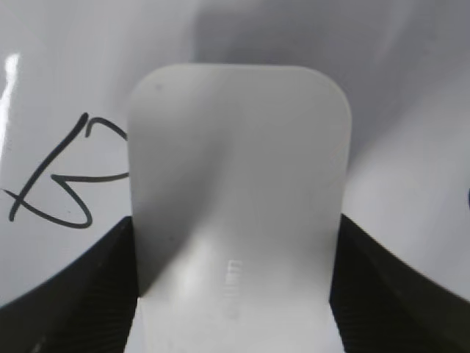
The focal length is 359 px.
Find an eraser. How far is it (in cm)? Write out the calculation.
Pixel: (238, 176)
Edge pixels: (132, 208), (340, 208)
Span in the image = 340 - 132 = 208 px
Actual span ~ 6.1 cm
Depth = focal length * actual span / span in the image = 359 * 6.1 / 208 = 10.5 cm
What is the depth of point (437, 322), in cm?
6.4
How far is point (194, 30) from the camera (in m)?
0.152
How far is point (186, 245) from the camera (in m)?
0.108
